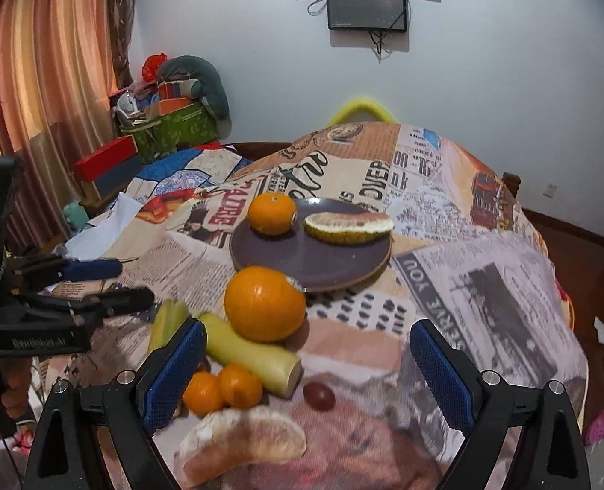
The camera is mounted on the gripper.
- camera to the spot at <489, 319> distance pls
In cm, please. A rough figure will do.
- 23 centimeters
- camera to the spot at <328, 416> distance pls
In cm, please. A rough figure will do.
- 17 centimeters
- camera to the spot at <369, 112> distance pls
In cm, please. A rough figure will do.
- 129 centimeters
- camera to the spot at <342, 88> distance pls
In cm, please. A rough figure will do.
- 127 centimeters
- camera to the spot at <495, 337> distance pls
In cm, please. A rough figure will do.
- 21 centimeters
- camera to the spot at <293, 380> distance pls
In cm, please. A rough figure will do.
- 18 centimeters
